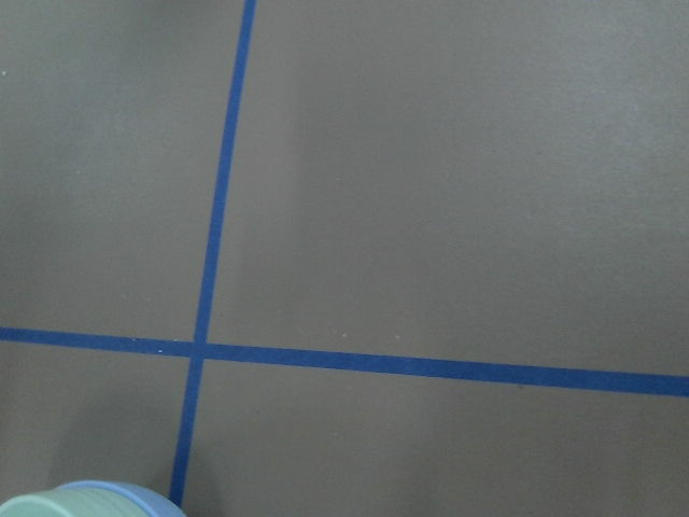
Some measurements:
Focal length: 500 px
The estimated depth of the point at x=58, y=209 from the camera is 39.0 cm.
The estimated depth of the point at x=575, y=397 from the camera is 25.9 cm.
The 3D distance between the point at x=391, y=377 and the point at x=532, y=205 comes to 12.9 cm.
Relative to the point at x=532, y=205, the point at x=11, y=460 is further back by 6.3 cm.
The distance separating the point at x=551, y=352 and the point at x=58, y=209 is roughly 36.9 cm.
distance from the point at x=337, y=46 to the point at x=11, y=460 is roughly 37.3 cm
